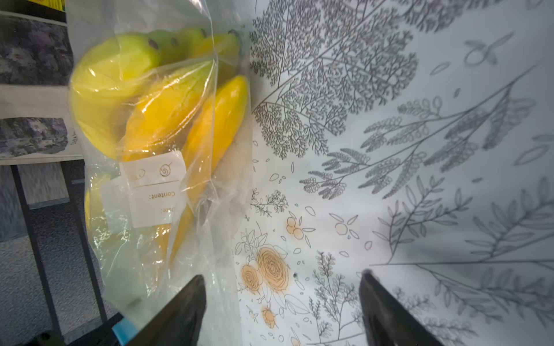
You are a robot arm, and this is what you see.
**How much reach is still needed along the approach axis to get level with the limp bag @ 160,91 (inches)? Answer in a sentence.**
Along where the gripper points, the separation between its tips and the limp bag @ 160,91 is 3.0 in.

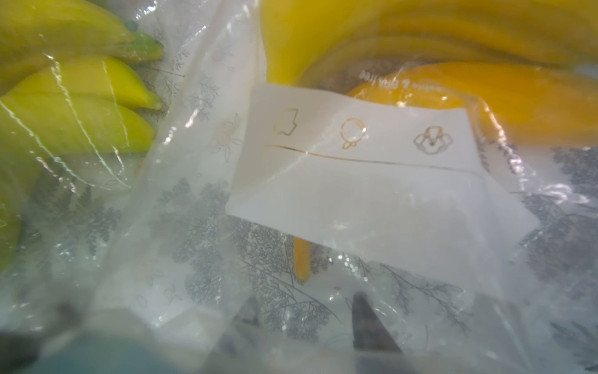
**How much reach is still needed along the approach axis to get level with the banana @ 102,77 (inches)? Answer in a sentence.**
Along where the gripper points, the separation between its tips and the banana @ 102,77 is 3.1 in.

